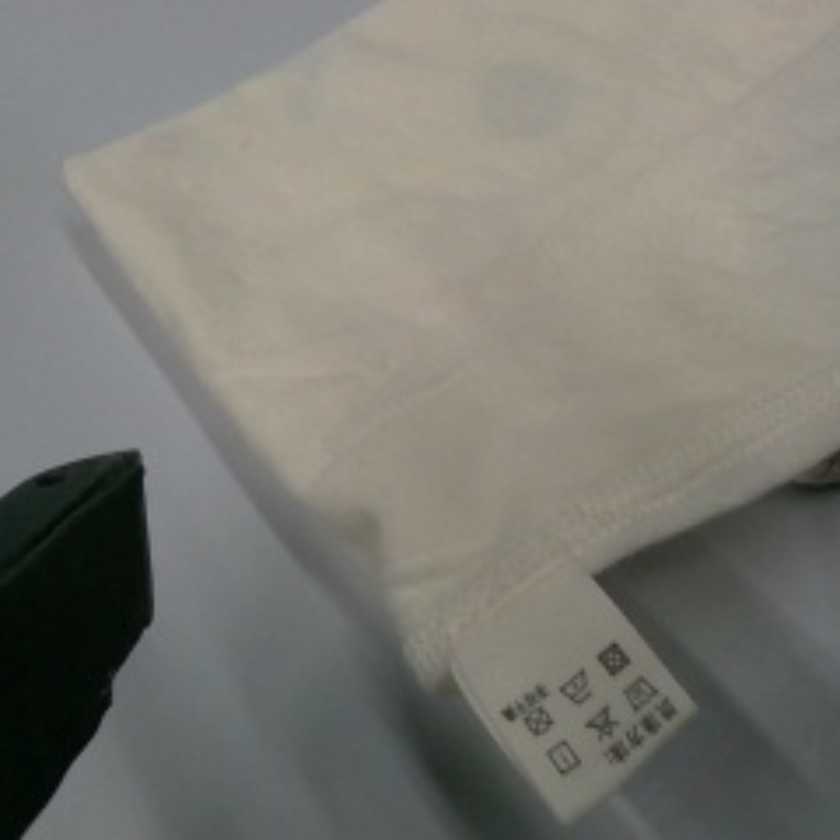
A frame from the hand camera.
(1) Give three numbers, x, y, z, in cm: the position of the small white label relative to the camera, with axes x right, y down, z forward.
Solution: (1.6, 3.0, 8.3)
